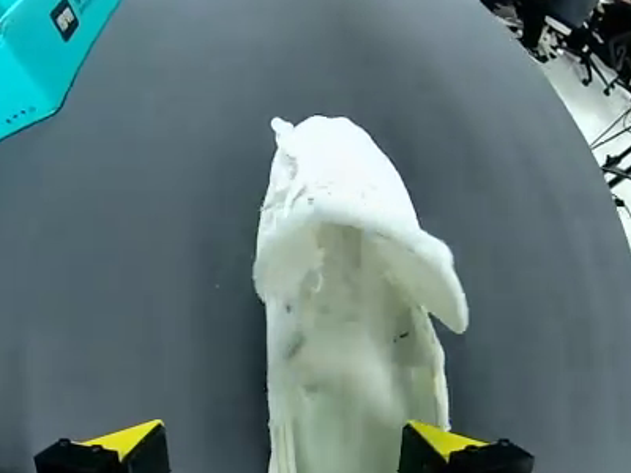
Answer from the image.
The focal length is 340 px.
Input: Which is farther out, the spot at (172, 335) or the spot at (261, 60)?
Output: The spot at (261, 60).
Input: Which is nearer to the camera, would you say: the spot at (379, 122) or the spot at (51, 316)?
Output: The spot at (51, 316).
Input: Which of the spot at (500, 147) and the spot at (227, 435) is at the front, depth-wise?
Output: The spot at (227, 435).
Input: If I'm looking through this camera, how far away is the spot at (152, 412)?
Output: ~184 mm.
Input: Compute the norm of the vector from the spot at (172, 335) to the spot at (379, 122).
Output: ~254 mm.
